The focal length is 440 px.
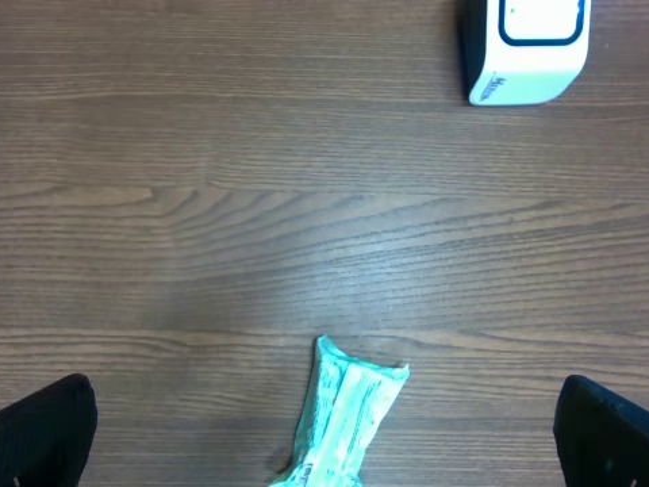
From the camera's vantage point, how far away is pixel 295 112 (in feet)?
1.326

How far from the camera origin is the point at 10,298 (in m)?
0.359

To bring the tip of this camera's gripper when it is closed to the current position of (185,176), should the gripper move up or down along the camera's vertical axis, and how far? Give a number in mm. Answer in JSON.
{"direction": "up", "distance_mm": 93}

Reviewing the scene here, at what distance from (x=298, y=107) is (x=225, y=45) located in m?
0.092

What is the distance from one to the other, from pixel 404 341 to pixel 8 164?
1.238 feet

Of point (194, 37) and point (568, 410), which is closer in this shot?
point (568, 410)

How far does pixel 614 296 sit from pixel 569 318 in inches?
1.91

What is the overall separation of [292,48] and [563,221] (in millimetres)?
300

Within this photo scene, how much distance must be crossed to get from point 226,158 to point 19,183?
0.179 m

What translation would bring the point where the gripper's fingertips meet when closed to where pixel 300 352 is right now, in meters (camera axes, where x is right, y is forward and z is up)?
(-0.018, 0.274, -0.057)

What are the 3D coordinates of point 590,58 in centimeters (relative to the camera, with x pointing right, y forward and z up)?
(26.5, 43.7, 18.4)

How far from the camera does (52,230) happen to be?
1.216 feet

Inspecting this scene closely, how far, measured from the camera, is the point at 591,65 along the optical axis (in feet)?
1.430

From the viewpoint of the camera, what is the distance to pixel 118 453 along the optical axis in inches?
13.62

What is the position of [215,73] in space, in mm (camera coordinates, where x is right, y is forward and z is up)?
(-101, 405, 157)

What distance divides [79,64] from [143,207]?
150mm

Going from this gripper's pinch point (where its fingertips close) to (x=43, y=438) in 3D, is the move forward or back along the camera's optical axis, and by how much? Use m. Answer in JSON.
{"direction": "back", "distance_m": 0.019}

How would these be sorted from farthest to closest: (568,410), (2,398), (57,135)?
(57,135)
(2,398)
(568,410)

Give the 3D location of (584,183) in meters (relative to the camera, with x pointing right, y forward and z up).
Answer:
(0.246, 0.414, 0.057)

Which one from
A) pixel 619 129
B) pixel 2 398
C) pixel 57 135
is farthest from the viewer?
pixel 619 129

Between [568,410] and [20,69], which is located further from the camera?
[20,69]

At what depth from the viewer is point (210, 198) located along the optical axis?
385 mm

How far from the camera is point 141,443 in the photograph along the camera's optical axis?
349mm

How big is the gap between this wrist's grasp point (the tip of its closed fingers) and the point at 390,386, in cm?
27.0

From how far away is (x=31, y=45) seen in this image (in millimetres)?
396

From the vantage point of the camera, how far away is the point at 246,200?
15.25 inches

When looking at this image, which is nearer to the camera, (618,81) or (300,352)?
(300,352)
